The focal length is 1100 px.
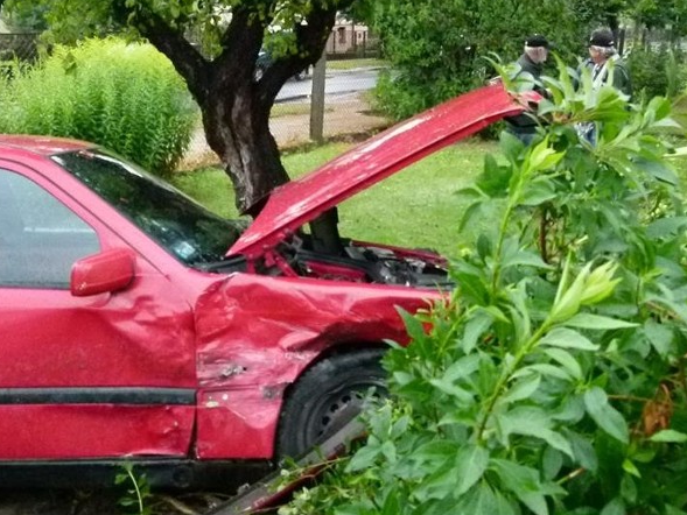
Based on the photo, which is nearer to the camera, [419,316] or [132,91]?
[419,316]

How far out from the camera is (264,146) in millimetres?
7748

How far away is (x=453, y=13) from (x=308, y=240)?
459cm

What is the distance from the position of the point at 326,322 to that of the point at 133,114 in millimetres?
7702

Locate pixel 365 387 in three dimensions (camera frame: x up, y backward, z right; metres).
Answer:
(-0.49, -4.15, 0.08)

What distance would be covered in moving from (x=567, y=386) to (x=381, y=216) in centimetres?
871

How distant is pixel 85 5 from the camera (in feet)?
22.5

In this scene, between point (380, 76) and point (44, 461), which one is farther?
point (380, 76)

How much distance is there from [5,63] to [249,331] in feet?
28.5

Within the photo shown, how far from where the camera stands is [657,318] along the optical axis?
1.88m

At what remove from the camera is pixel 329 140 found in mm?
16136

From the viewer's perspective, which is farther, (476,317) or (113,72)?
(113,72)

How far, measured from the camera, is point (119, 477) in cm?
392

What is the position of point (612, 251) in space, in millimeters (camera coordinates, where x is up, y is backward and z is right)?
(12, -2044, 493)

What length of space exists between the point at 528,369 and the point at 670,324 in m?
0.32

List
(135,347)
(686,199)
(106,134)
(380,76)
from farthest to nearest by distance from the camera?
(380,76) → (106,134) → (135,347) → (686,199)

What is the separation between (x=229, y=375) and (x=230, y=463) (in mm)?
337

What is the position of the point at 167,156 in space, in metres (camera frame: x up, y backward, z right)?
(1.09, -11.87, -1.91)

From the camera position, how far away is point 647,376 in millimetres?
1838

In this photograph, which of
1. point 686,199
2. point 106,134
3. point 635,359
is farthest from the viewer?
point 106,134

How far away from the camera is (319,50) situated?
25.2 feet

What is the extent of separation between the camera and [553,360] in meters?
1.73

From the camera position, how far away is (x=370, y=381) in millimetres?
4129
